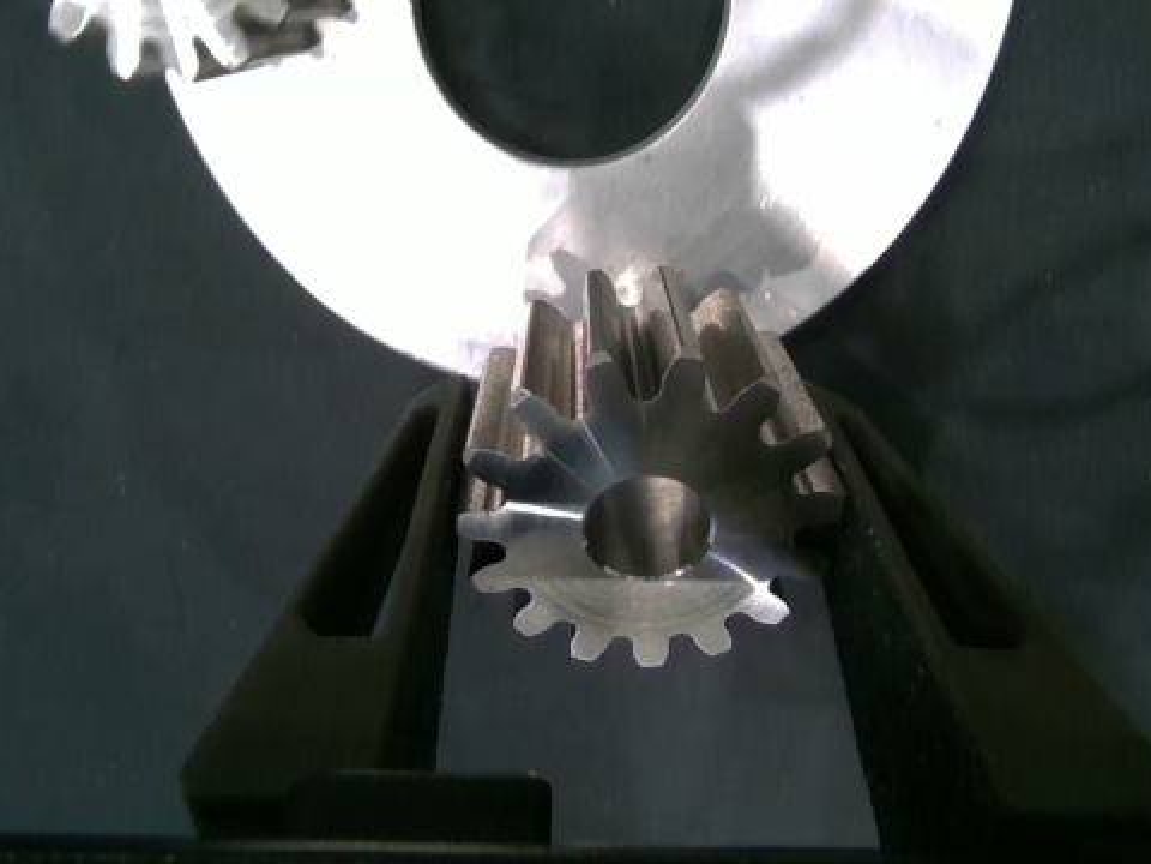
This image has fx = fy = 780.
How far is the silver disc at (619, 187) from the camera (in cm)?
13.9
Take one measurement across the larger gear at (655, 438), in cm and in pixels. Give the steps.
Real size ≈ 5.6 cm
Edges: (639, 660), (668, 275)
Size in pixels = √((668 - 639)² + (660 - 275)²) = 386 px
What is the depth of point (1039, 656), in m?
0.076
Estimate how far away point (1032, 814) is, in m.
0.064
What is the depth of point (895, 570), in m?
0.086
